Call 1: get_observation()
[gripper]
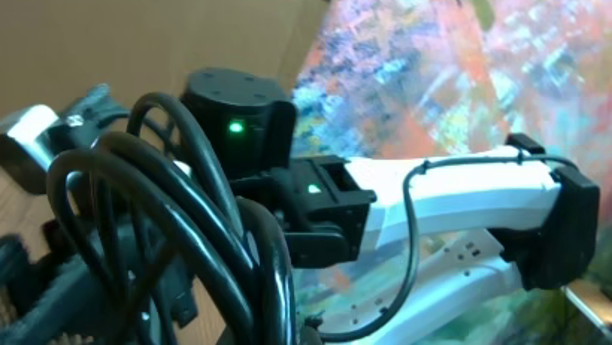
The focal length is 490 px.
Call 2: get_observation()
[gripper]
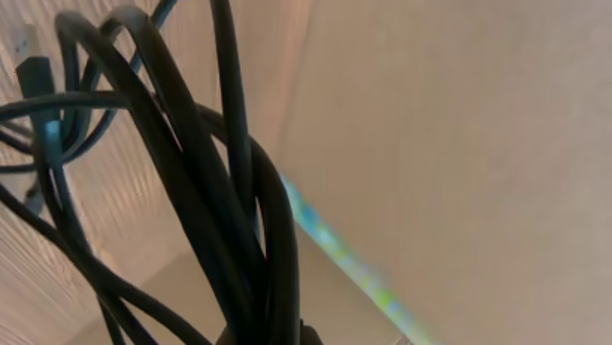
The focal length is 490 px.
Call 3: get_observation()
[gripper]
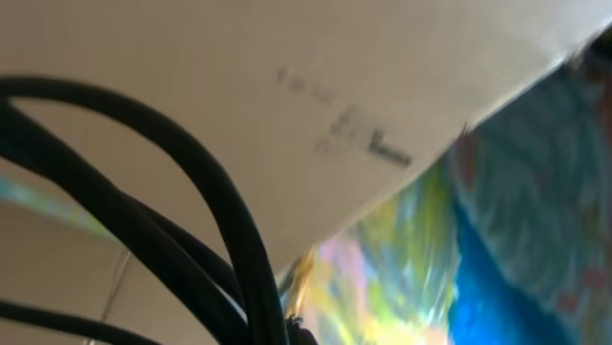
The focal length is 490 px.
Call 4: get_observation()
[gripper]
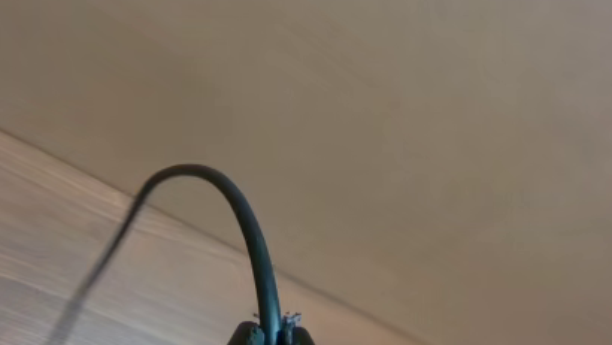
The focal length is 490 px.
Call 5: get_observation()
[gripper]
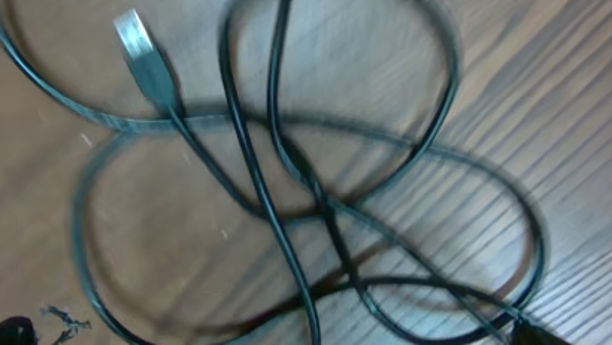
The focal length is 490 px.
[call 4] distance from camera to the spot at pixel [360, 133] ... 530 millimeters.
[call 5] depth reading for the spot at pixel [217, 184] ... 232 millimeters.
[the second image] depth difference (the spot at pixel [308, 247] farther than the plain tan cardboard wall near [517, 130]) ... 503 millimeters.
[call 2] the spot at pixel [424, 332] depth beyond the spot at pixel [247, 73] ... 311 millimeters.
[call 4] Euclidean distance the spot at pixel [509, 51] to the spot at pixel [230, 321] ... 474 millimeters.
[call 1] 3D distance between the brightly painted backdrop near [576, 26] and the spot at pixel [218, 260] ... 1189 millimeters.
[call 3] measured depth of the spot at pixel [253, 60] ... 574 millimeters.
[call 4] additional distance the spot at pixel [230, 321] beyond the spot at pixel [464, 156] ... 124 millimeters.
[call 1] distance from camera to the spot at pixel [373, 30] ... 952 millimeters.
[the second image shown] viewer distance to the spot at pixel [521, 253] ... 640 millimeters.
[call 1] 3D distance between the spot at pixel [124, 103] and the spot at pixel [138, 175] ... 845 millimeters.
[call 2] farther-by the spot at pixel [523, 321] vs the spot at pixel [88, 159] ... 192 millimeters.
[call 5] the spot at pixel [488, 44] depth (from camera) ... 226 millimeters.
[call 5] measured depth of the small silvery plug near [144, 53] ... 220 millimeters.
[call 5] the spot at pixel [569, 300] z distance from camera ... 246 millimeters.
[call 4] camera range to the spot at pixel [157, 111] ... 544 millimeters.
